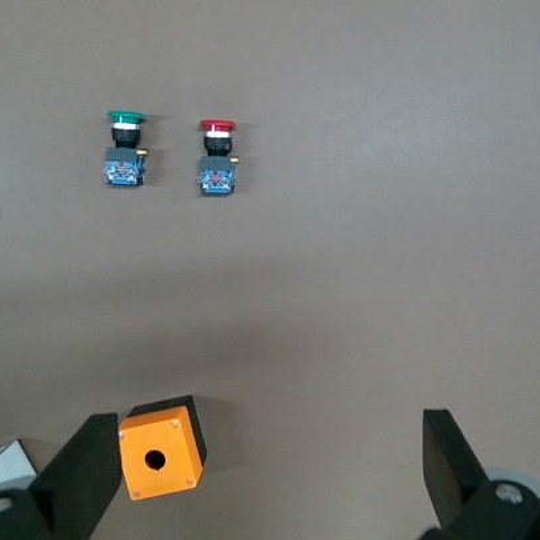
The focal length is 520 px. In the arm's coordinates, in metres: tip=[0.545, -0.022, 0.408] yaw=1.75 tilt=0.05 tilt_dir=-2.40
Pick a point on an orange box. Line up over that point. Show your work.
Orange box: at (162, 444)
Going straight down, the gripper lands at: (303, 259)
Offset right in the picture: about -0.147 m
Offset up in the picture: about -0.186 m
Picture right, in the arm's axes = (cos(yaw), sin(yaw)) = (cos(1.75), sin(1.75)) = (-0.178, 0.984)
Picture up, in the arm's axes = (-sin(yaw), cos(yaw)) = (-0.984, -0.178)
Move = offset right * picture right + offset up * picture up = -0.147 * (-0.178, 0.984) + (-0.186) * (-0.984, -0.178) = (0.209, -0.112) m
Target = tip + move = (0.545, -0.022) + (0.209, -0.112) = (0.754, -0.134) m
Length of the move = sqrt(0.209^2 + (-0.112)^2) = 0.237 m
Lined up before the move (within 0.02 m)? 0.237 >= 0.02, so no
